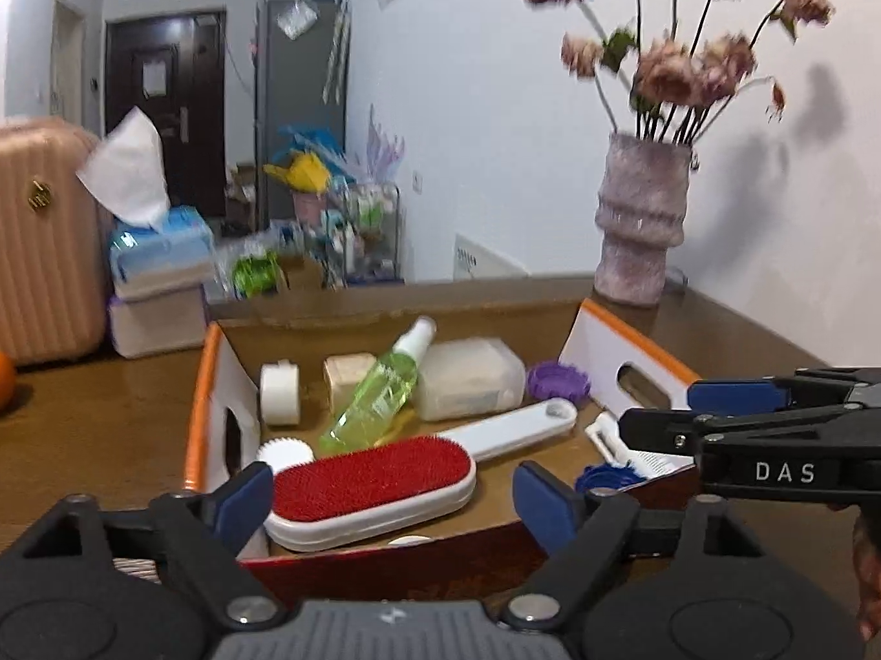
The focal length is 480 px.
Give me a length estimate for the white tape roll at (x=280, y=381). Roughly is fine.
Answer:
approx. 46 mm
Can you estimate how wide the white tape roll at (x=280, y=381) actually is? Roughly is fine.
Answer:
approx. 28 mm
Given the white tape roll at (x=280, y=381) and the tissue pack at (x=151, y=261), return the one closer to the camera.
Answer:
the white tape roll
